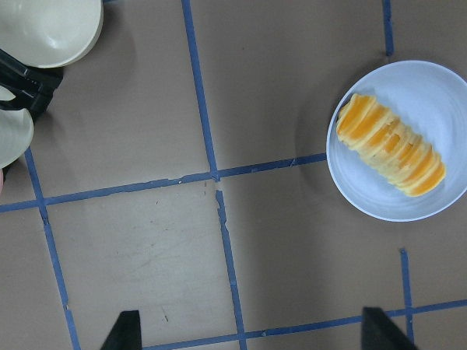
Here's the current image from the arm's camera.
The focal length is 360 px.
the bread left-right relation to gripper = Right
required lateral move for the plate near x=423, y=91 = Right
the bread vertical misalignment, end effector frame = Up by 77mm
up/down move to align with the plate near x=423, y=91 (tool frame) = Up by 146mm
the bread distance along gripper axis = 280mm
